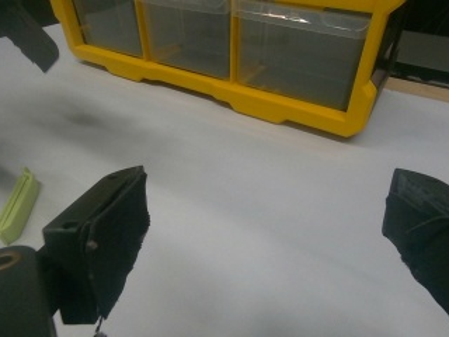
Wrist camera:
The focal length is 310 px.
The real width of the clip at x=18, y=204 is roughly 1.6 cm.
